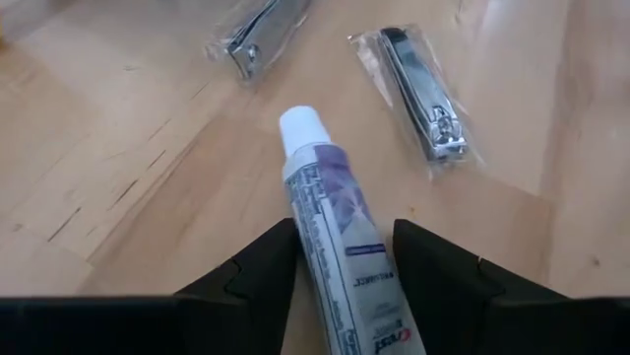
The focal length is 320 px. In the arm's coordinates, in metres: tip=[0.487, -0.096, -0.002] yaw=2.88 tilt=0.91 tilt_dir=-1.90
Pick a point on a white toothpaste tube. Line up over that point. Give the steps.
White toothpaste tube: at (330, 206)
Going straight down, the gripper lands at: (347, 235)
Offset right in the image: about -0.007 m
Offset up in the image: about 0.002 m
Image right, in the arm's axes = (cos(yaw), sin(yaw)) = (cos(2.88), sin(2.88)) = (-0.966, 0.259)
Image up, in the arm's axes = (-sin(yaw), cos(yaw)) = (-0.259, -0.966)
Move = offset right * image right + offset up * image up = -0.007 * (-0.966, 0.259) + 0.002 * (-0.259, -0.966) = (0.006, -0.004) m
Goal = tip + move = (0.487, -0.096) + (0.006, -0.004) = (0.493, -0.100) m
Length of the move = sqrt(0.006^2 + (-0.004)^2) = 0.007 m
Lined up before the move (within 0.02 m)? 0.007 < 0.02, so yes
